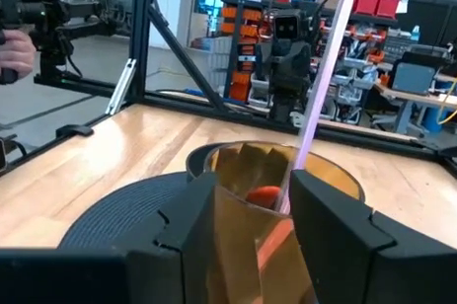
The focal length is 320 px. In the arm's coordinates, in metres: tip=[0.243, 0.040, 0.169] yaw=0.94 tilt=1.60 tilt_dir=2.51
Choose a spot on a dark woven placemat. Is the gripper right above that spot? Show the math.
Dark woven placemat: at (127, 205)
Going straight down, the gripper lands: below the picture
Error right in the picture: about -0.101 m
Error up in the picture: about 0.241 m
Picture right, in the arm's axes = (cos(yaw), sin(yaw)) = (cos(0.94), sin(0.94)) = (0.590, 0.808)
Picture up, in the arm's axes = (-sin(yaw), cos(yaw)) = (-0.808, 0.590)
Move = error right * picture right + error up * picture up = -0.101 * (0.590, 0.808) + 0.241 * (-0.808, 0.590) = (-0.254, 0.061) m
Goal = tip + move = (0.243, 0.040) + (-0.254, 0.061) = (-0.011, 0.101) m
Distance to move = sqrt((-0.254)^2 + 0.061^2) = 0.261 m
Lined up (within 0.02 m)? 0.261 >= 0.02, so no
